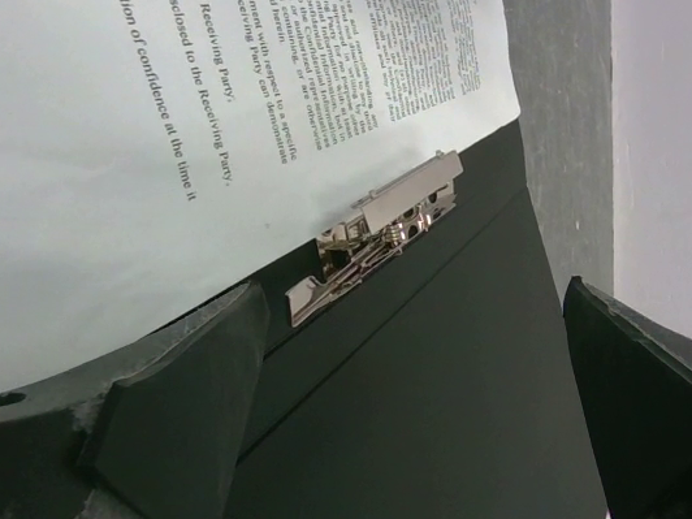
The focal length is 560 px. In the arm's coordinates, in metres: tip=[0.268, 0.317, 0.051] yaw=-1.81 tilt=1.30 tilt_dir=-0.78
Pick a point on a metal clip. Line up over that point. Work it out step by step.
Metal clip: pixel (401, 208)
Going straight down, the gripper lands at: (297, 292)
Error right in the picture ≈ 0.050 m
Error up in the picture ≈ 0.031 m
Picture right, in the arm's axes = (cos(yaw), sin(yaw)) = (cos(-1.81), sin(-1.81)) = (-0.237, -0.972)
Picture up, in the arm's axes = (-sin(yaw), cos(yaw)) = (0.972, -0.237)
Move = error right × picture right + error up × picture up = 0.050 × (-0.237, -0.972) + 0.031 × (0.972, -0.237) = (0.018, -0.056) m
Goal = tip + move = (0.268, 0.317) + (0.018, -0.056) = (0.286, 0.261) m
Distance to move = √(0.018² + (-0.056)²) = 0.059 m
Already lined up (within 0.02 m)? 0.059 ≥ 0.02, so no
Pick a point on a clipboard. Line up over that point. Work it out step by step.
Clipboard: pixel (371, 418)
Going straight down, the gripper lands at: (297, 292)
Error right in the picture ≈ 0.040 m
Error up in the picture ≈ -0.045 m
Picture right, in the arm's axes = (cos(yaw), sin(yaw)) = (cos(-1.81), sin(-1.81)) = (-0.237, -0.972)
Picture up, in the arm's axes = (-sin(yaw), cos(yaw)) = (0.972, -0.237)
Move = error right × picture right + error up × picture up = 0.040 × (-0.237, -0.972) + (-0.045) × (0.972, -0.237) = (-0.053, -0.028) m
Goal = tip + move = (0.268, 0.317) + (-0.053, -0.028) = (0.215, 0.289) m
Distance to move = √((-0.053)² + (-0.028)²) = 0.060 m
Already lined up (within 0.02 m)? 0.060 ≥ 0.02, so no
